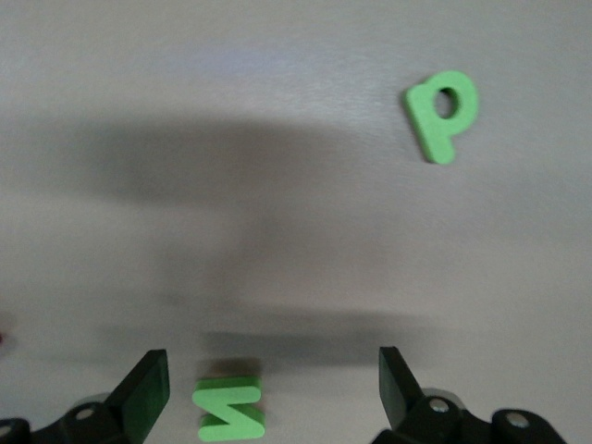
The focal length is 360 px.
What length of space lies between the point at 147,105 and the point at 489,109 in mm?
134

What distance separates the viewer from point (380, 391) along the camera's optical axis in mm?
145

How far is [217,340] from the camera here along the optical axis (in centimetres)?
16.3

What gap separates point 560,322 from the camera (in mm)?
167

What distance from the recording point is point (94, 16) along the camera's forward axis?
127 millimetres

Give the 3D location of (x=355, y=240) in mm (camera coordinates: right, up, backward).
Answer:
(25, -7, -153)

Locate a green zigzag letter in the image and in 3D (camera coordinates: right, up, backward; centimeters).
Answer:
(229, 410), at (-3.1, -8.6, -16.4)

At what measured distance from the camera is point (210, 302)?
0.518 ft

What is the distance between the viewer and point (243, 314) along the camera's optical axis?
160 mm

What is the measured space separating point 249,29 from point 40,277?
0.134 m

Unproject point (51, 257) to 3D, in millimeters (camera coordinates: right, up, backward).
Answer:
(-104, -14, -150)

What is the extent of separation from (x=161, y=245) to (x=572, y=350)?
19.8cm

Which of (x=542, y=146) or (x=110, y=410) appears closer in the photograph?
(x=110, y=410)

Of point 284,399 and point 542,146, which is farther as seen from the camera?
point 284,399

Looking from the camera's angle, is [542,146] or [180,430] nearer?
[542,146]

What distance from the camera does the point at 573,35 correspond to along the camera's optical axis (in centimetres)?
13.5

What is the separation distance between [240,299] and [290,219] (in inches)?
1.67

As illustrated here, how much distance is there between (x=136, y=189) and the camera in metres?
0.144
